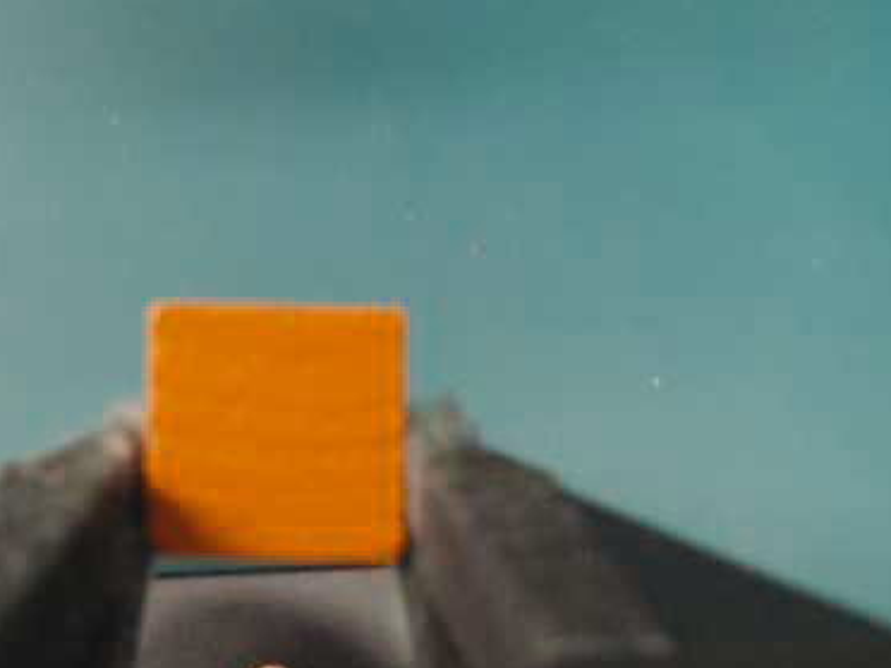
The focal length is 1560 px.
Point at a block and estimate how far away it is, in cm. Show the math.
Pixel: (276, 432)
Endpoints: (147, 430), (403, 435)
Span in pixels = sqrt((403 - 147)^2 + (435 - 430)^2) = 256 px
Real span: about 2.5 cm
Depth = focal length * real span / span in pixels = 1560 * 2.5 / 256 = 15.2 cm
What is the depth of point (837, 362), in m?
0.322
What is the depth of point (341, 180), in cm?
31.9
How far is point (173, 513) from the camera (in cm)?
14.9
